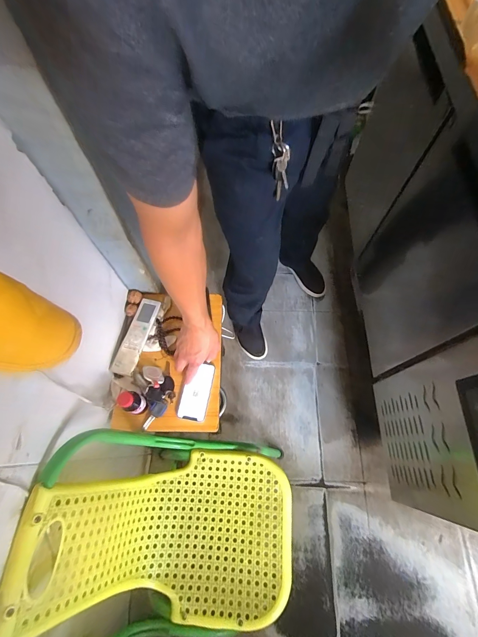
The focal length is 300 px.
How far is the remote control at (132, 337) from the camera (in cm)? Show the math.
Edge pixels: (152, 300), (118, 376)
Physical span across the line of sight ≈ 19.7 cm
Span in the image = √((152 − 118)² + (376 − 300)²) = 83 px
Depth = focal length × physical span ÷ span in the image = 300 × 19.7 ÷ 83 = 71.2 cm
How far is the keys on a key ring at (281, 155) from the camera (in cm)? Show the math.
Edge pixels: (276, 121), (279, 200)
Physical span across the line of sight ≈ 14.3 cm
Span in the image = √((279 − 276)² + (200 − 121)²) = 79 px
Depth = focal length × physical span ÷ span in the image = 300 × 14.3 ÷ 79 = 54.3 cm
